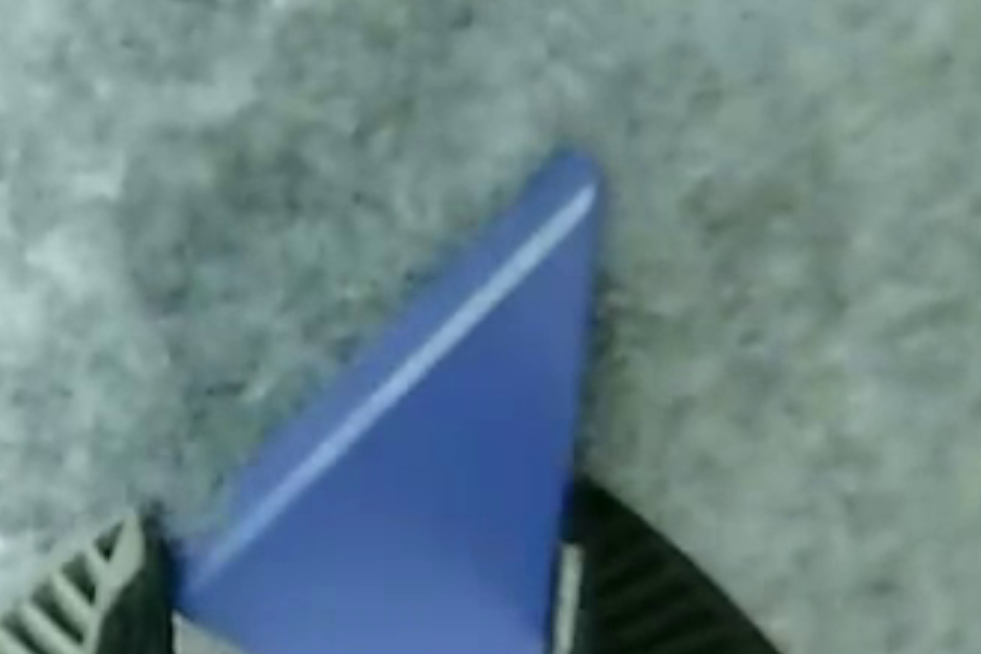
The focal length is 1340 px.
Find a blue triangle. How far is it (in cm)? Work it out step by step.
Pixel: (379, 551)
Edges: (259, 452), (564, 488)
Apparent span = sqrt((564 - 259)**2 + (488 - 452)**2) = 307 px
Real span ~ 2.6 cm
Distance = focal length * real span / apparent span = 1340 * 2.6 / 307 = 11.3 cm
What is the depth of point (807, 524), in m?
0.12
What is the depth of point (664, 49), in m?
0.10
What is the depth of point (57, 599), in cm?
10.9
